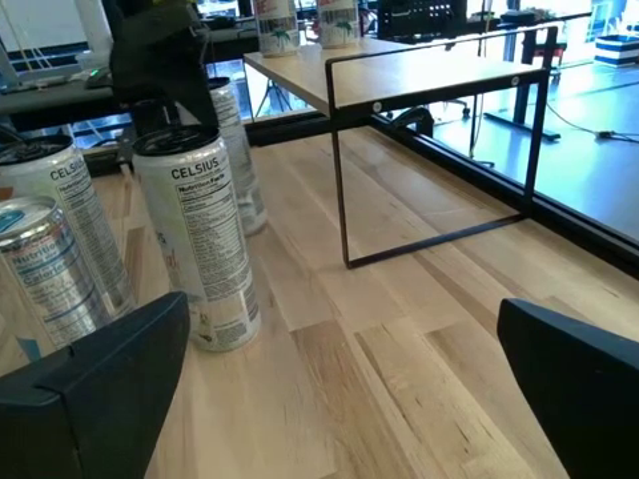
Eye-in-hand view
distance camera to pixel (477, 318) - 32.7 cm
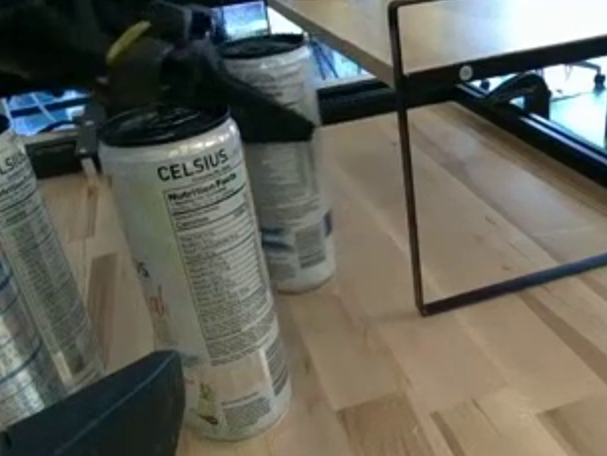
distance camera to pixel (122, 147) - 25.7 cm
